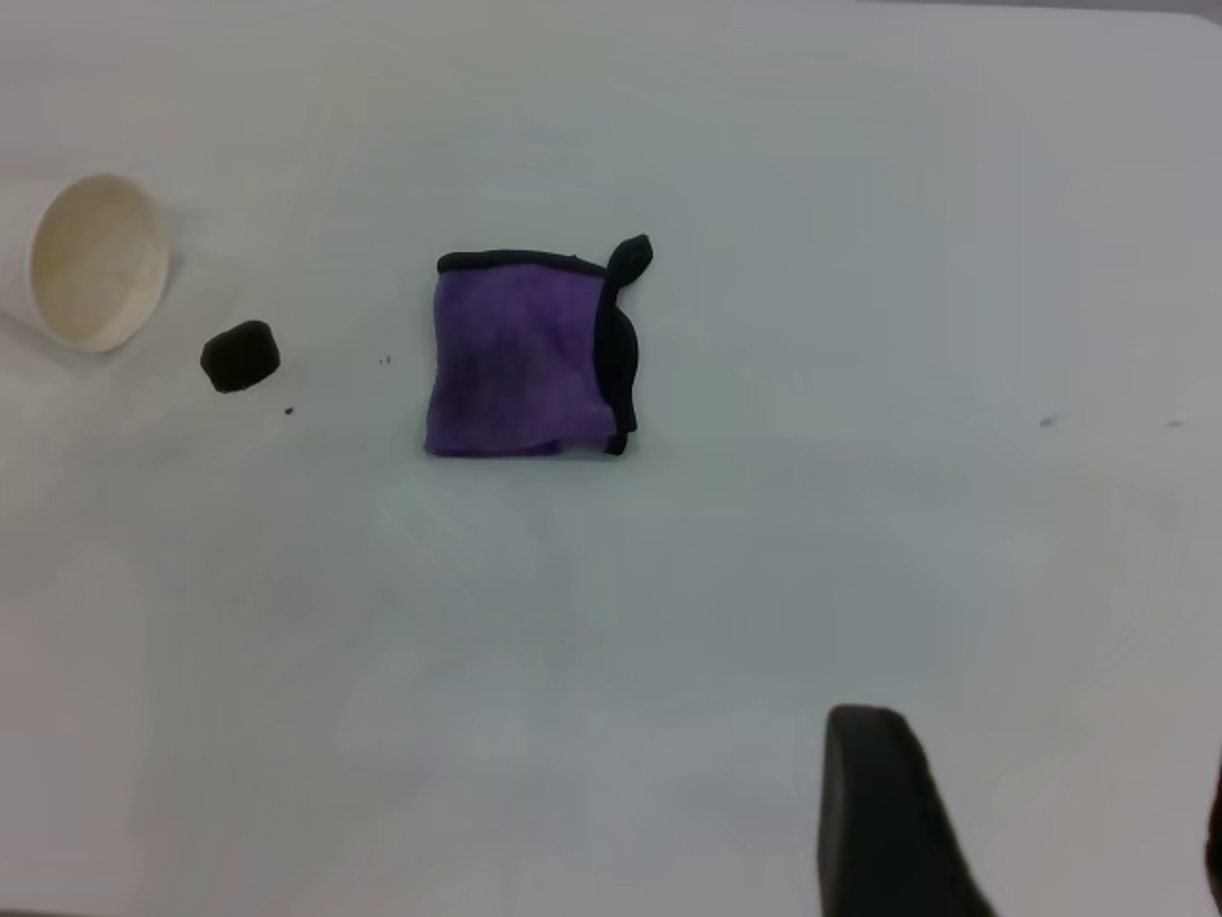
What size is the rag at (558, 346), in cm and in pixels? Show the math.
True size ≈ 10.4 cm
Edge pixels: (437, 339), (639, 352)
Apparent size = √((639 − 437)² + (352 − 339)²) = 202 px
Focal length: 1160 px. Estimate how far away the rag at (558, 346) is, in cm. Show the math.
Distance from the camera = focal length × true size / apparent size = 1160 × 10.4 / 202 = 59.7 cm
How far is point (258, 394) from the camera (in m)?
0.589
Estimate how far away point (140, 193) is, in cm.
60.4
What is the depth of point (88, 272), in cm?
61.1
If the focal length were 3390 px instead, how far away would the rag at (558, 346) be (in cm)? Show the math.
Distance from the camera = focal length × true size / apparent size = 3390 × 10.4 / 202 = 174.5 cm
